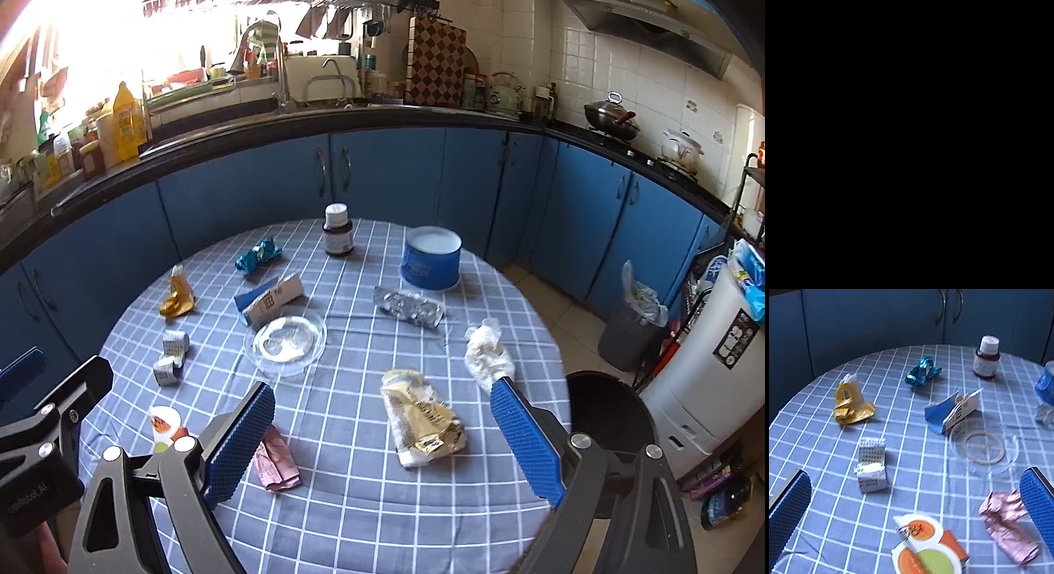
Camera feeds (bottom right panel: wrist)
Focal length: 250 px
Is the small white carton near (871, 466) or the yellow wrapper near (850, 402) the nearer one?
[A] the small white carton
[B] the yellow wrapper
[A]
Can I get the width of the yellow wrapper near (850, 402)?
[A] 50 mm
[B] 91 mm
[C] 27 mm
[A]
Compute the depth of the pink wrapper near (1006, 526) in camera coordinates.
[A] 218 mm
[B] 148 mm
[A]
